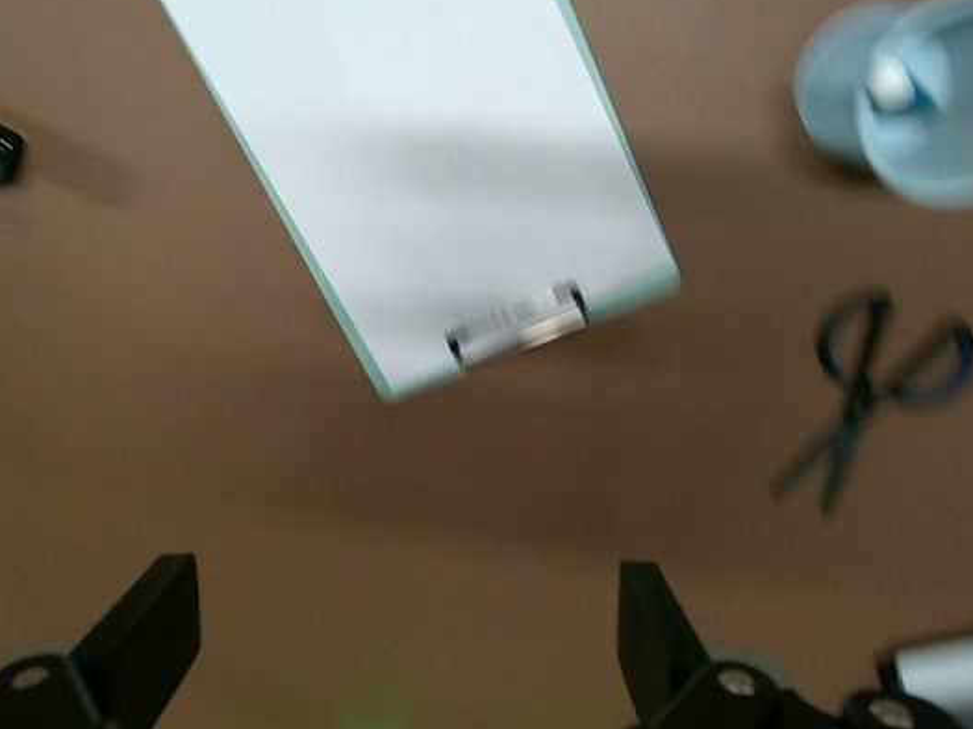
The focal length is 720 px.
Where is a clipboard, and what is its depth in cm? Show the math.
Pixel: (377, 26)
Edge pixels: (260, 176), (586, 42)
Size in the image = sqrt((586 - 260)^2 + (176 - 42)^2) = 352 px
Physical size: about 22.2 cm
Depth = focal length * physical size / size in the image = 720 * 22.2 / 352 = 45.4 cm
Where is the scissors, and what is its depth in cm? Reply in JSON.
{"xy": [909, 386], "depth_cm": 46.8}
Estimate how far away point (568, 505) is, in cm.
52.8
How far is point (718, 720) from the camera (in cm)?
9.6
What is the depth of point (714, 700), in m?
0.101
